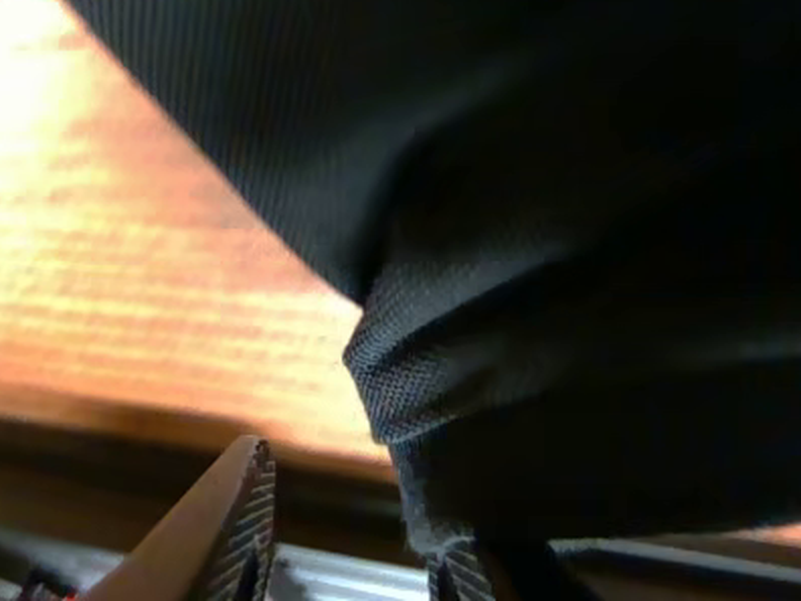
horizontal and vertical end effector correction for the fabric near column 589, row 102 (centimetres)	right by 2; up by 6
